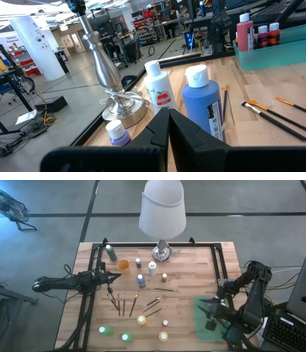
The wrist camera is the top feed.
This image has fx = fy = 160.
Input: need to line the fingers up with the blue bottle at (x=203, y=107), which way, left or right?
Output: right
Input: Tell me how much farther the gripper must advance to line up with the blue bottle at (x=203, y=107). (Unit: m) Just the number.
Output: 0.092
